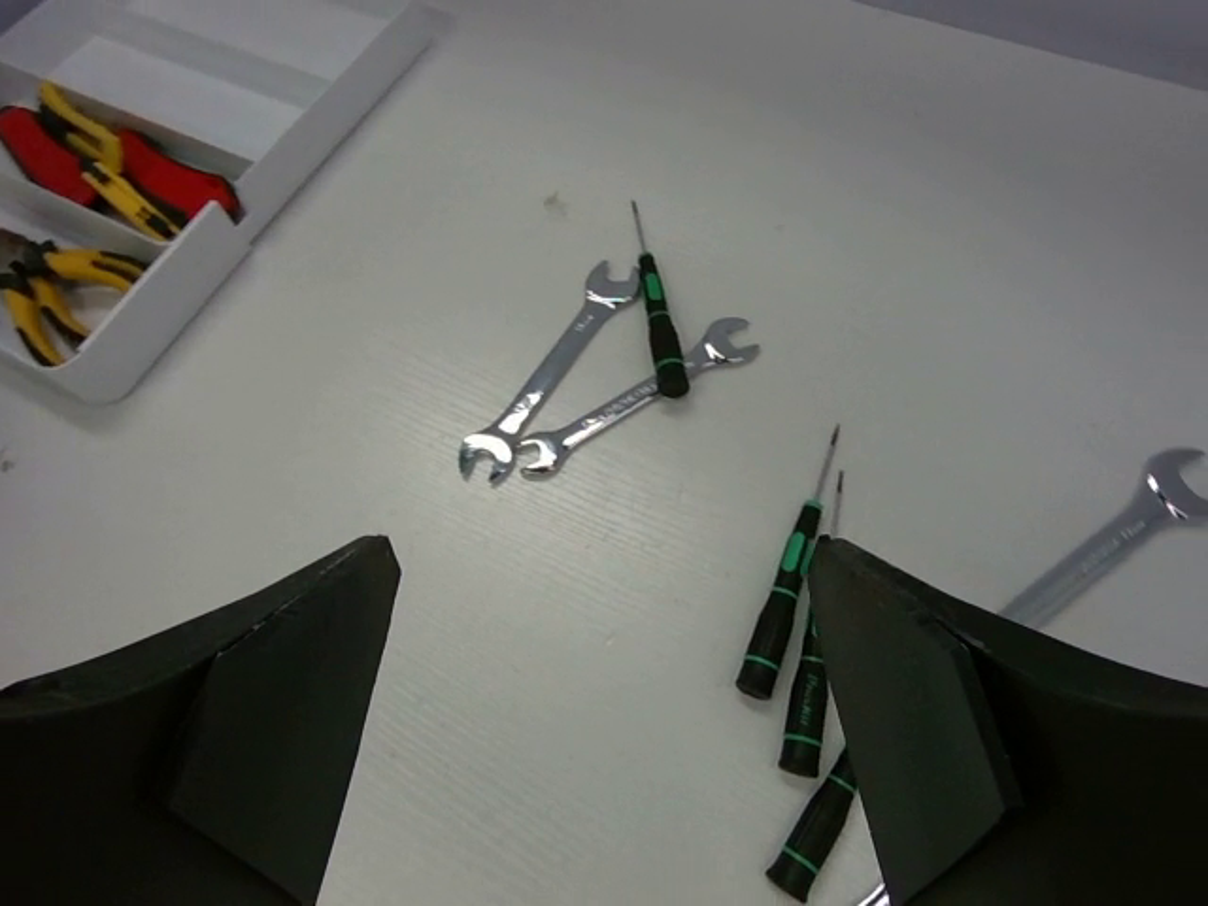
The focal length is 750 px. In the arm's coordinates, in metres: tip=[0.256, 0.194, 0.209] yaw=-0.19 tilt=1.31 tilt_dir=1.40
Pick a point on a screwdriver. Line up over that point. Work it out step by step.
Screwdriver: at (665, 340)
Spot straight below the gripper: (641, 697)
Offset right in the picture ~ 0.017 m
Offset up in the picture ~ 0.180 m
Picture right, in the arm's axes = (cos(yaw), sin(yaw)) = (cos(-0.19), sin(-0.19)) = (0.982, -0.189)
Picture up, in the arm's axes = (-sin(yaw), cos(yaw)) = (0.189, 0.982)
Move = offset right * picture right + offset up * picture up = 0.017 * (0.982, -0.189) + 0.180 * (0.189, 0.982) = (0.051, 0.174) m
Goal = tip + move = (0.256, 0.194) + (0.051, 0.174) = (0.307, 0.368) m
Distance to move = sqrt(0.051**2 + 0.174**2) = 0.181 m
Lined up before the move (within 0.02 m)? 0.181 >= 0.02, so no
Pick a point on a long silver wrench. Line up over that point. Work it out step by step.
Long silver wrench: at (1163, 501)
Spot straight below the gripper: (641, 697)
Offset right in the picture ~ 0.252 m
Offset up in the picture ~ 0.085 m
Picture right, in the arm's axes = (cos(yaw), sin(yaw)) = (cos(-0.19), sin(-0.19)) = (0.982, -0.189)
Picture up, in the arm's axes = (-sin(yaw), cos(yaw)) = (0.189, 0.982)
Move = offset right * picture right + offset up * picture up = 0.252 * (0.982, -0.189) + 0.085 * (0.189, 0.982) = (0.264, 0.036) m
Goal = tip + move = (0.256, 0.194) + (0.264, 0.036) = (0.520, 0.230) m
Distance to move = sqrt(0.264**2 + 0.036**2) = 0.266 m
Lined up before the move (within 0.02 m)? 0.266 >= 0.02, so no
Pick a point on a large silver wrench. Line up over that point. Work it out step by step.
Large silver wrench: at (606, 297)
Spot straight below the gripper: (641, 697)
Offset right in the picture ~ -0.014 m
Offset up in the picture ~ 0.221 m
Picture right, in the arm's axes = (cos(yaw), sin(yaw)) = (cos(-0.19), sin(-0.19)) = (0.982, -0.189)
Picture up, in the arm's axes = (-sin(yaw), cos(yaw)) = (0.189, 0.982)
Move = offset right * picture right + offset up * picture up = -0.014 * (0.982, -0.189) + 0.221 * (0.189, 0.982) = (0.028, 0.220) m
Goal = tip + move = (0.256, 0.194) + (0.028, 0.220) = (0.284, 0.414) m
Distance to move = sqrt(0.028**2 + 0.220**2) = 0.222 m
Lined up before the move (within 0.02 m)? 0.222 >= 0.02, so no
